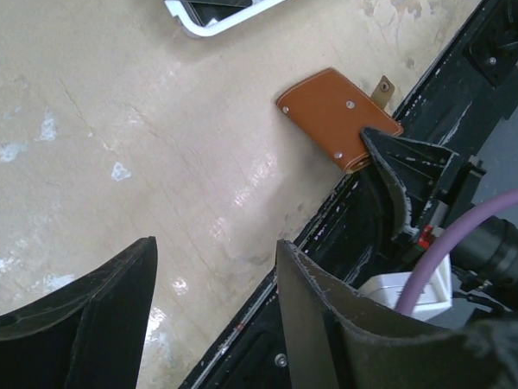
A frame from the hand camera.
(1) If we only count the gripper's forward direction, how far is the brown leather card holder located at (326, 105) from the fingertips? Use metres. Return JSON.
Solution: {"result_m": 0.220}
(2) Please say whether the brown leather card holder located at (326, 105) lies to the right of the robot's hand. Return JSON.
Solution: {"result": true}
